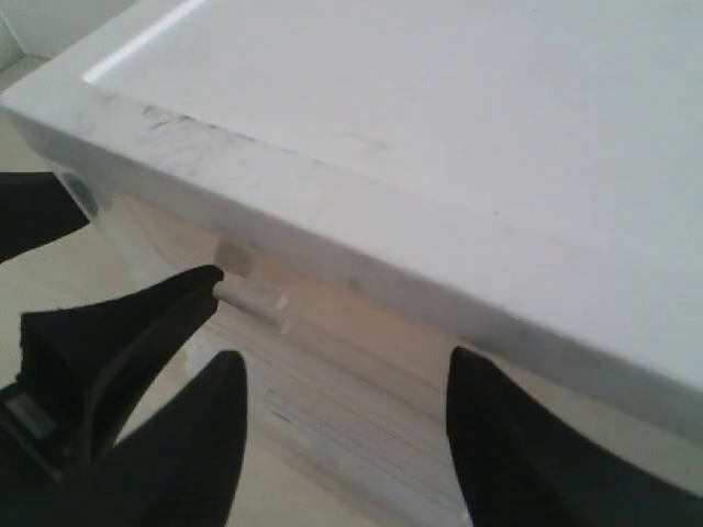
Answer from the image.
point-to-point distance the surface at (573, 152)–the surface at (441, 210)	3.4 cm.
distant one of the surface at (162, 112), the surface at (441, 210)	The surface at (162, 112).
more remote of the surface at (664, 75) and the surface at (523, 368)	The surface at (664, 75).
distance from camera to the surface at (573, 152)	11.9 cm.
